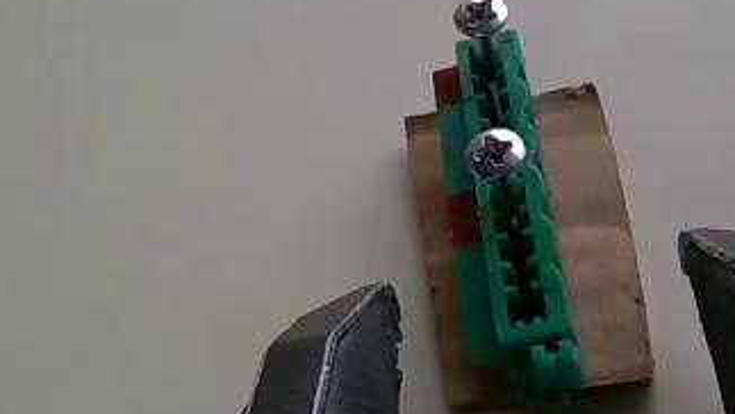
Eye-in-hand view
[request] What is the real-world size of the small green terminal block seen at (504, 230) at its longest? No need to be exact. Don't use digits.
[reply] four centimetres
